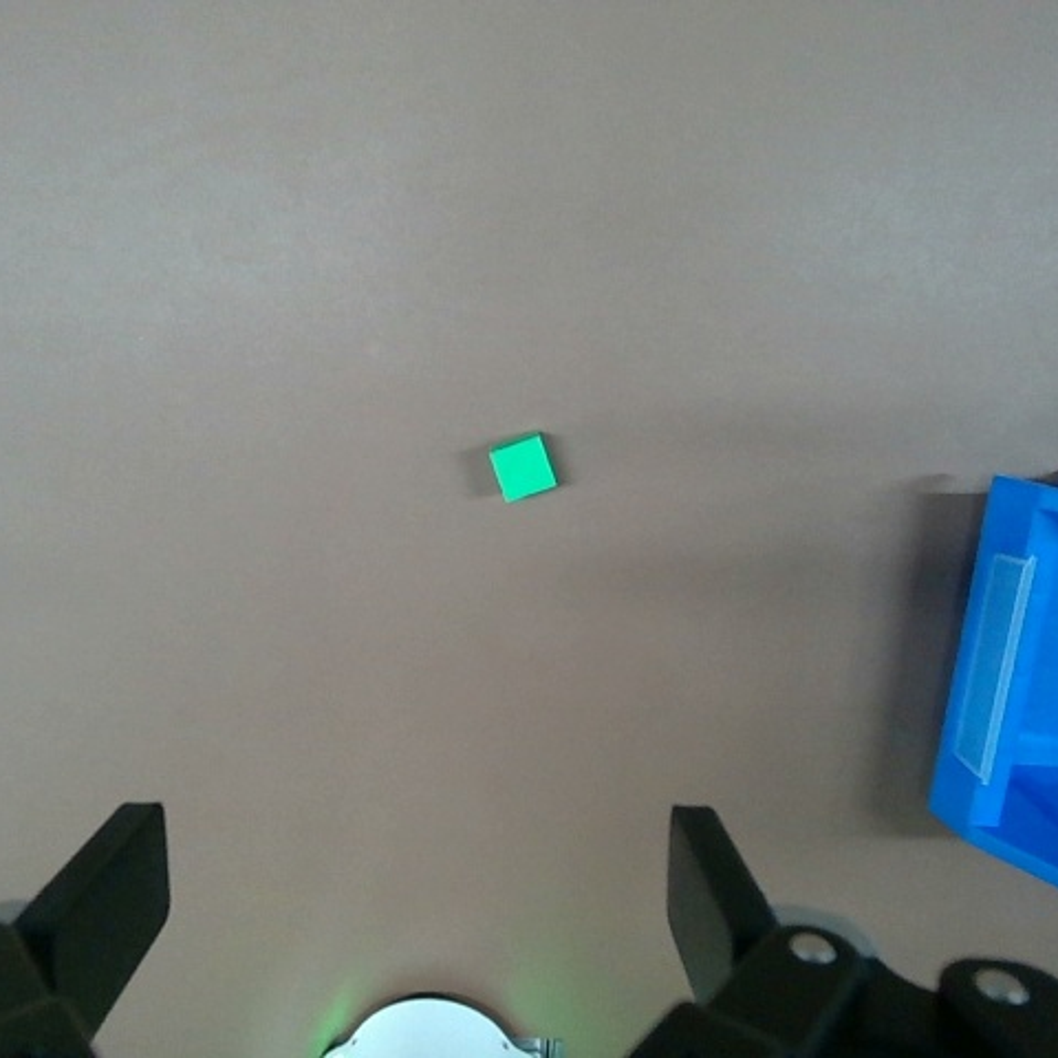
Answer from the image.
- the green cube width across: 3.7 centimeters.
- camera-to-blue bin distance: 61.7 centimeters.
- depth at the green cube: 57.5 centimeters.
